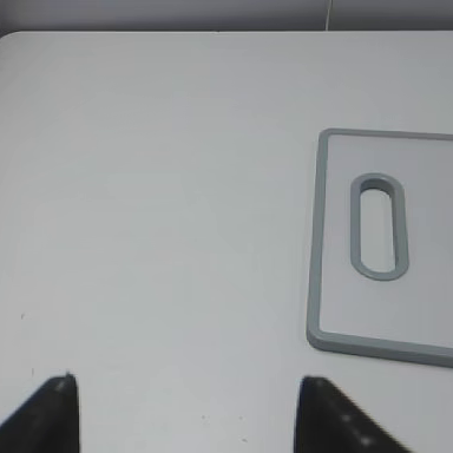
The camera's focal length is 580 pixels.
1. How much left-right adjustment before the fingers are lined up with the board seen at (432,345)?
6.4 in to the right
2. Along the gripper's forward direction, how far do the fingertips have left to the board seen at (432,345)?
approx. 9.2 in
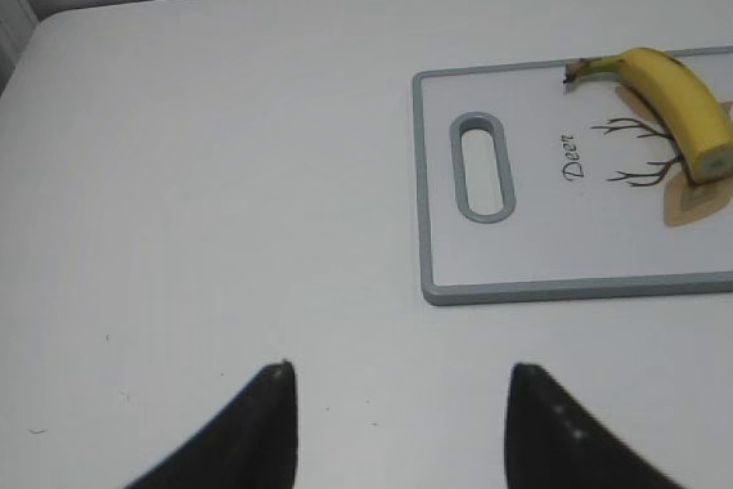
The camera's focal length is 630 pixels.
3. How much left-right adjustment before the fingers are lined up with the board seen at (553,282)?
3.8 in to the right
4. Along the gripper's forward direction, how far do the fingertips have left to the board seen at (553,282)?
approx. 10.1 in
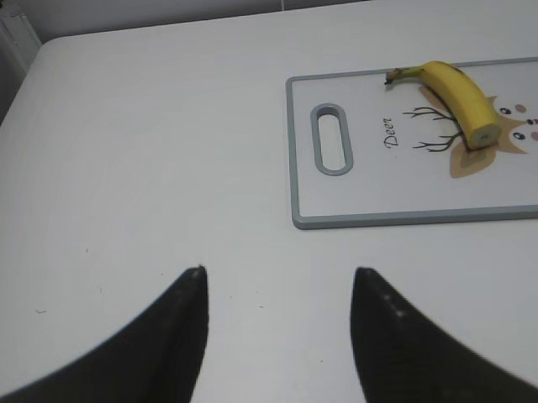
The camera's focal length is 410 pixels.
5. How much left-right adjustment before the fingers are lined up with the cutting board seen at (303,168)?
1.2 in to the right
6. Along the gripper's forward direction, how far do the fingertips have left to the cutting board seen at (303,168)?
approx. 12.4 in
